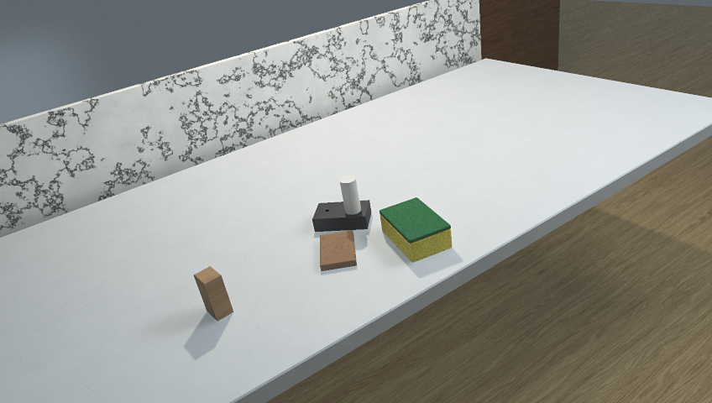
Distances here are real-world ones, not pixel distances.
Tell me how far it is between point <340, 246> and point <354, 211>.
7.6 centimetres
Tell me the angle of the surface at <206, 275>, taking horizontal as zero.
0 deg
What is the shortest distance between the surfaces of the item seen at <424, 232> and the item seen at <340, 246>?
4.7 centimetres
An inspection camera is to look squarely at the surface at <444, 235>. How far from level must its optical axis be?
1 deg
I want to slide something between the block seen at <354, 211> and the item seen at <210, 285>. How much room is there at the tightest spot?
20.3 centimetres
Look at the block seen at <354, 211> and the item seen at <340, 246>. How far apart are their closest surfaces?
1.6 centimetres
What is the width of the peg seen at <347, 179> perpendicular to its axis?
2.7 centimetres
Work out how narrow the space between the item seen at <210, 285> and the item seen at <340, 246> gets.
14.0 centimetres
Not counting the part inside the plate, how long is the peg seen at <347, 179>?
5.9 centimetres
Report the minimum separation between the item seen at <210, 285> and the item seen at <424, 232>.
26.1 centimetres
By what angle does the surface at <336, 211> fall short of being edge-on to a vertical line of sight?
90 deg
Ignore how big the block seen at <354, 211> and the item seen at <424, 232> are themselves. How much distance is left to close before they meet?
2.7 centimetres
